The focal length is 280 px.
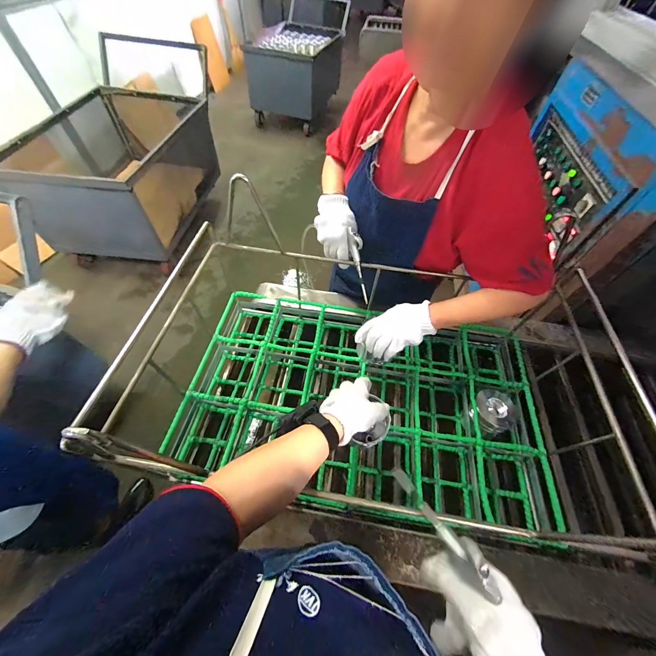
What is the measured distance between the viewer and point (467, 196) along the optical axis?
50.6 cm

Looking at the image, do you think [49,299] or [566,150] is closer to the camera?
[49,299]

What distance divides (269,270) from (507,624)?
2.374 meters

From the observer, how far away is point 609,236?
0.709m

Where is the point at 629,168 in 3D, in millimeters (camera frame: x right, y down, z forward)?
(751, -397, 700)

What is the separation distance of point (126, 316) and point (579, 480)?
7.242 ft

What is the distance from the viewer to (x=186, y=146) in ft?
6.147

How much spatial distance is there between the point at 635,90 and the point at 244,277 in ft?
7.240

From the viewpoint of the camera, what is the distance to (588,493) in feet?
2.245

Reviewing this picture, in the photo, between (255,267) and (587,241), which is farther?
(255,267)

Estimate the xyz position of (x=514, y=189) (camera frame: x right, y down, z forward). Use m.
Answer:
(0.319, -0.237, 0.481)

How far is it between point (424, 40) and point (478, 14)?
6.6 cm

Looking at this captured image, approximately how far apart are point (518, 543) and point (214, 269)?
87.75 inches

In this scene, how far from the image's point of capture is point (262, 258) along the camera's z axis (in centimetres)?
236.2

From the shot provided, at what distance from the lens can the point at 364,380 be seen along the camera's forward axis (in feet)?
1.794

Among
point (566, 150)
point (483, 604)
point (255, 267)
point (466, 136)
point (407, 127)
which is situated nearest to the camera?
point (483, 604)

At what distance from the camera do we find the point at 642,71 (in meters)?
0.727

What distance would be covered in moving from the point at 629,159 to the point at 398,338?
76.4 centimetres

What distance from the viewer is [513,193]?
0.485m

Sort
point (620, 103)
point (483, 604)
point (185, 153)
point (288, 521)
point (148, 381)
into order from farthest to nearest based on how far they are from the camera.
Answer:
point (185, 153)
point (148, 381)
point (620, 103)
point (288, 521)
point (483, 604)

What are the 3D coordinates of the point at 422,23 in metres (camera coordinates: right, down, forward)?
(0.119, -0.383, 0.354)

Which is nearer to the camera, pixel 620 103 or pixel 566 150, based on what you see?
pixel 620 103

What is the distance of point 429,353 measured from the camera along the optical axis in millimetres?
821
